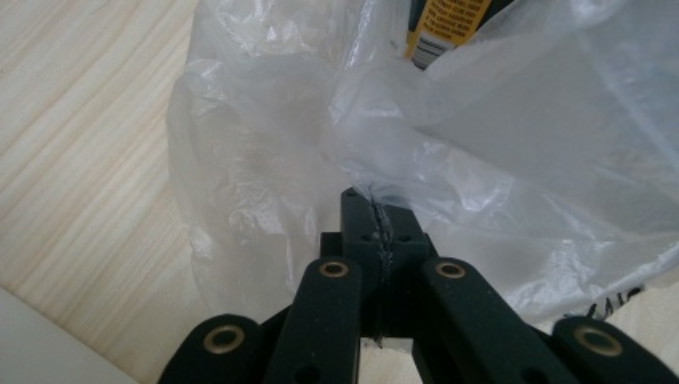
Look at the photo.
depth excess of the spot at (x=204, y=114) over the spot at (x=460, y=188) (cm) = 3
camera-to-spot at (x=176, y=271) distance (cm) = 15
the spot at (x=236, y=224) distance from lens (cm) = 15
